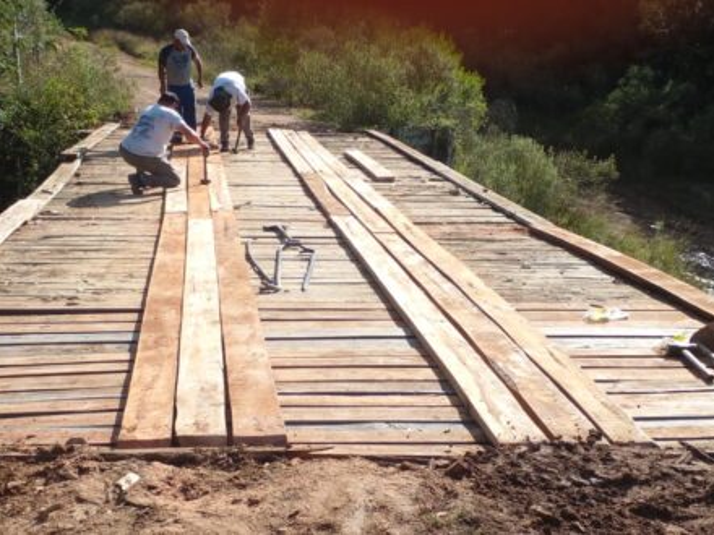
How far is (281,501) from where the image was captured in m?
3.02

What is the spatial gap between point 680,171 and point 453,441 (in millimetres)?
20069

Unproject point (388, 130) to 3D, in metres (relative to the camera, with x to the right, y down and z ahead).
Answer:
(0.44, -1.95, 13.30)

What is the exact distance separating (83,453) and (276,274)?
2.39 metres

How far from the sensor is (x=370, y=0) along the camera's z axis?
26.6m

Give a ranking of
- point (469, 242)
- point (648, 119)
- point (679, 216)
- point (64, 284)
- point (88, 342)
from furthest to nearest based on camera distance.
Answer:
point (648, 119) > point (679, 216) > point (469, 242) > point (64, 284) > point (88, 342)

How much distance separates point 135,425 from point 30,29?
1385 centimetres

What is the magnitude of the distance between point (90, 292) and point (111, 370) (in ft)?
3.94

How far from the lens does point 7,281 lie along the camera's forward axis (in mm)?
5244

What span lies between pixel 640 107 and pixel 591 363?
21.1 metres

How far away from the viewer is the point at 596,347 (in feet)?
15.1

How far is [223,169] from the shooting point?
936cm

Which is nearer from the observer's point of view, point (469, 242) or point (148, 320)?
point (148, 320)

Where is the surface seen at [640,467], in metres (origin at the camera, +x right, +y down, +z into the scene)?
(0.98, 0.70, 3.34)

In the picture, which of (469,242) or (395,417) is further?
(469,242)

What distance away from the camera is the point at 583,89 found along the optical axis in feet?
87.3

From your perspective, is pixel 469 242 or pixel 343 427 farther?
pixel 469 242

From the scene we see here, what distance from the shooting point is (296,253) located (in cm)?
614

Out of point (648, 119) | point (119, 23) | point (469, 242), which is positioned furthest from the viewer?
point (119, 23)

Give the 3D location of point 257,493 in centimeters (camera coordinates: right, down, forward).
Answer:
(-33, 75, 306)

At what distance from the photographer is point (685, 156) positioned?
22003mm

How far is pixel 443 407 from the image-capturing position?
3803 mm

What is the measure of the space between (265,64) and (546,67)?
9.95m
